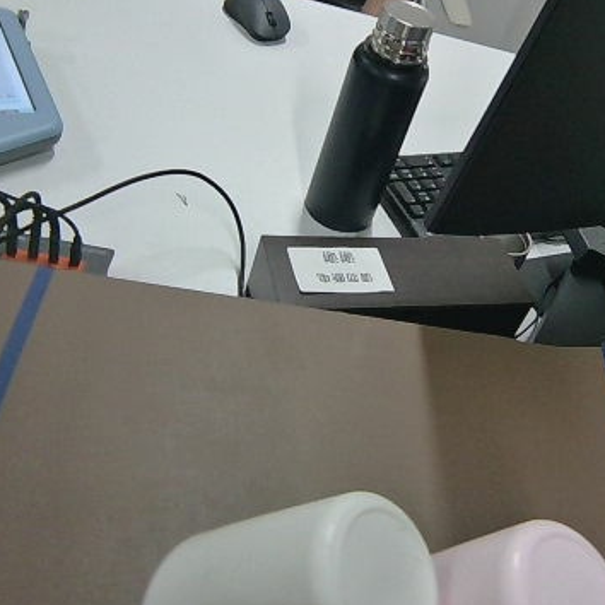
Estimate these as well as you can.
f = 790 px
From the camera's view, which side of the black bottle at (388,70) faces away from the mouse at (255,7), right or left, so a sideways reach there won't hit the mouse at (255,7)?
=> right
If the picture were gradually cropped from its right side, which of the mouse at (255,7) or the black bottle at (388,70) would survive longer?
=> the mouse
